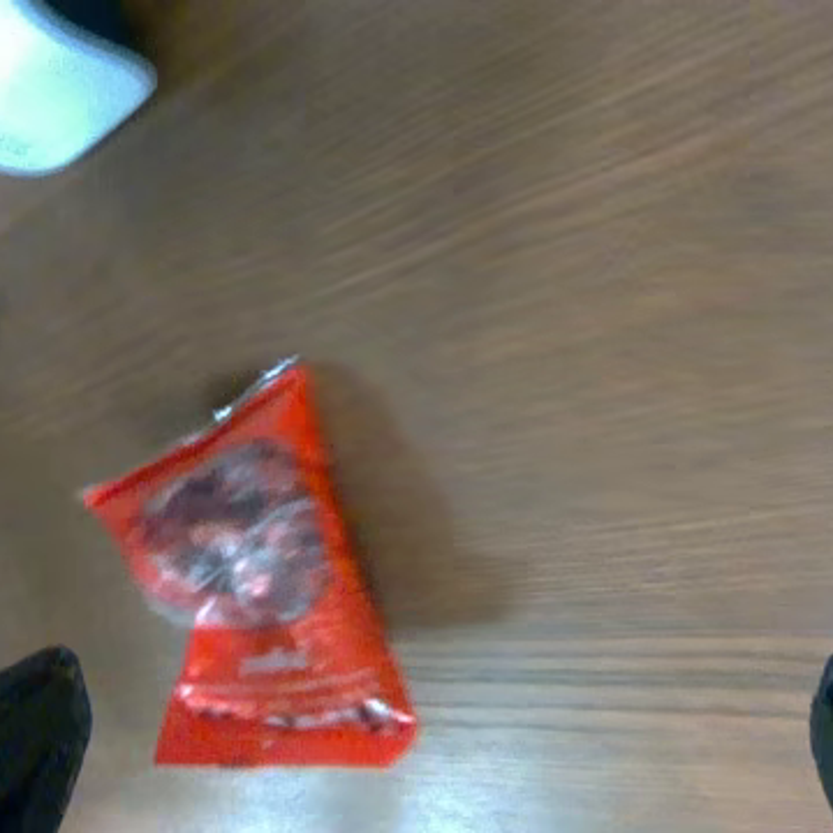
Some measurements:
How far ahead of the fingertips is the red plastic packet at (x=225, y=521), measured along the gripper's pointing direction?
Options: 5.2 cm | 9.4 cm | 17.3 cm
17.3 cm

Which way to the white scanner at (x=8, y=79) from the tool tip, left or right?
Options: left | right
left

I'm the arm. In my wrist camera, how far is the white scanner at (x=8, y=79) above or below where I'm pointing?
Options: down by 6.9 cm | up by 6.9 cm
up by 6.9 cm

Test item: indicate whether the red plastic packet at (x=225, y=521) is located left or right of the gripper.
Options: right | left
left

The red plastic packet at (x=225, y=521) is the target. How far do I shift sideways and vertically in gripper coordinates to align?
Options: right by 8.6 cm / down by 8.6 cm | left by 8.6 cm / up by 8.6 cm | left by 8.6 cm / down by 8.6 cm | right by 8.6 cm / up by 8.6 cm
left by 8.6 cm / down by 8.6 cm

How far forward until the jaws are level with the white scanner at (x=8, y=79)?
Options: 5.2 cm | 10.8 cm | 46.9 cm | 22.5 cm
22.5 cm

